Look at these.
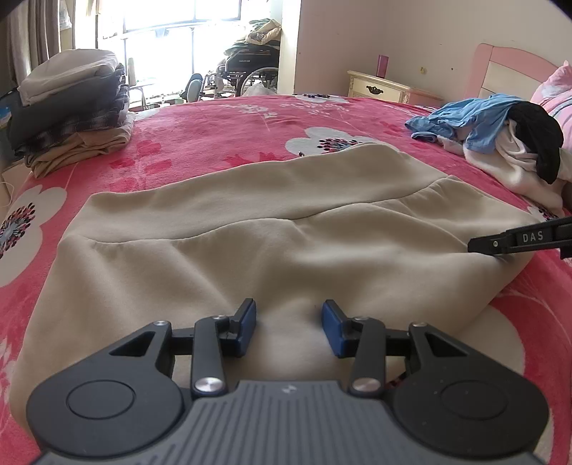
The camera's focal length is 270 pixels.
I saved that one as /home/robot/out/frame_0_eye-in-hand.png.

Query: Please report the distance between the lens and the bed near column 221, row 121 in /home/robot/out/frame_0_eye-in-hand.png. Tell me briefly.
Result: Estimated at 20.7 in.
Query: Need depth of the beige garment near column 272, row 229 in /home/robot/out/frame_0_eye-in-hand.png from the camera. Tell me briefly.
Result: Somewhere near 7.7 in.
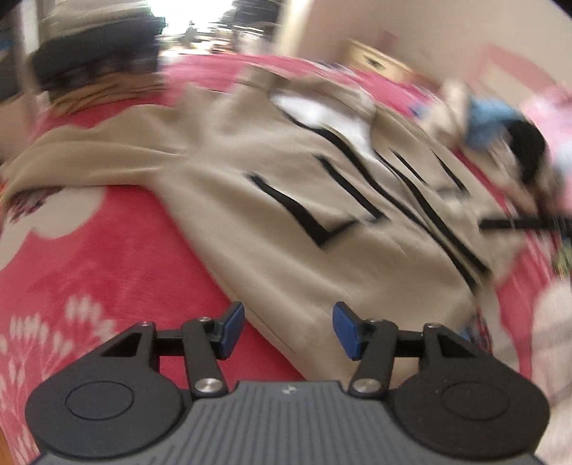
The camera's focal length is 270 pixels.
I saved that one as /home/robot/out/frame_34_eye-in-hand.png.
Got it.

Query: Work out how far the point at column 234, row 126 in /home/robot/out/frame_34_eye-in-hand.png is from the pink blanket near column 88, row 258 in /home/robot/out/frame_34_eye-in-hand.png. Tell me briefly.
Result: Estimated: 10.4 in.
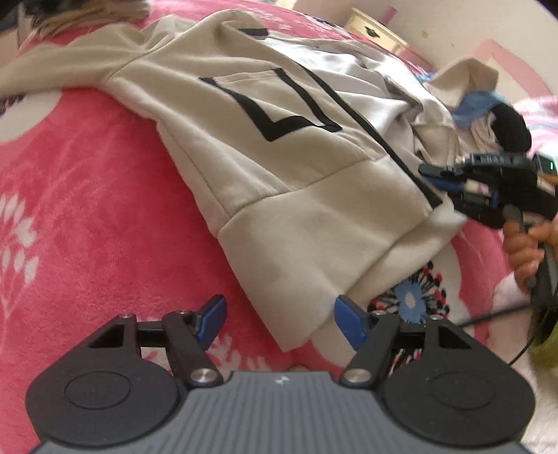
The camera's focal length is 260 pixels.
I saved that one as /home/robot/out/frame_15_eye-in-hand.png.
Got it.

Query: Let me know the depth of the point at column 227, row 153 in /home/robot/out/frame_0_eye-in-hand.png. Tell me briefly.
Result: The camera is 15.7 in from the point at column 227, row 153 in /home/robot/out/frame_0_eye-in-hand.png.
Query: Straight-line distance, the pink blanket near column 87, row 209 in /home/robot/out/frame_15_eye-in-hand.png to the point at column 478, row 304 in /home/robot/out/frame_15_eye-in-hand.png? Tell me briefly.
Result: It's about 17.2 in.
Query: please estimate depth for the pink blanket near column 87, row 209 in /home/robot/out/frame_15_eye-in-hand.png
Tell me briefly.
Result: Maybe 5.8 in.
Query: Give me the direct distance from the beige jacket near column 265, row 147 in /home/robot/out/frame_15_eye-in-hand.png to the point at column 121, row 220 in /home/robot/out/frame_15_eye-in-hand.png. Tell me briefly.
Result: It's about 5.0 in.
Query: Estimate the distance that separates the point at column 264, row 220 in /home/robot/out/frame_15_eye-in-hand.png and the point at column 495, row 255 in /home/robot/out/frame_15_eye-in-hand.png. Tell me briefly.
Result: It's about 17.2 in.
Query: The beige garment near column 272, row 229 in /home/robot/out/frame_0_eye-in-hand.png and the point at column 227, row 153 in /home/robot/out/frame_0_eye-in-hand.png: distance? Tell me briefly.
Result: They're about 10.1 in apart.
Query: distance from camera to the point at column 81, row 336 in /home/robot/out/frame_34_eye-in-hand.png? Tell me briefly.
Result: Estimated at 5.9 in.
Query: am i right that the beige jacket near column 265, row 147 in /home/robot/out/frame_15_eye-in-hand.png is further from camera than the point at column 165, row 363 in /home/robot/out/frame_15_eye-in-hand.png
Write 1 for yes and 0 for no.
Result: 1
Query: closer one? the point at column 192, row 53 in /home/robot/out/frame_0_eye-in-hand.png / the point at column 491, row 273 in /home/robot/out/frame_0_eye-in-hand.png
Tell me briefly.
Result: It's the point at column 491, row 273 in /home/robot/out/frame_0_eye-in-hand.png.
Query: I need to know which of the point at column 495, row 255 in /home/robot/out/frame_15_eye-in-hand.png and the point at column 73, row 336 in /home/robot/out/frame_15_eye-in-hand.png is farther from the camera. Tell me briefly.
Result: The point at column 495, row 255 in /home/robot/out/frame_15_eye-in-hand.png is more distant.
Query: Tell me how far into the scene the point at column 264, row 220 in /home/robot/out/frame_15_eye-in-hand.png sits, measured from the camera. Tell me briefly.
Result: It's 6.5 in away.
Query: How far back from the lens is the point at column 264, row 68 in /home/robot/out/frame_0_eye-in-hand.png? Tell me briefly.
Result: Around 69.3 in.
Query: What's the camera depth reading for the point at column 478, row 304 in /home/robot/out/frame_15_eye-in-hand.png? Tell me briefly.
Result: Roughly 10.7 in from the viewpoint.
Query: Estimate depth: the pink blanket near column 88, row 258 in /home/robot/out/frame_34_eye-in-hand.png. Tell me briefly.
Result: I'd say 7.5 in.
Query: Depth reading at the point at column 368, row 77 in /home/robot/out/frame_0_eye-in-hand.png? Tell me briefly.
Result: About 55.2 in.
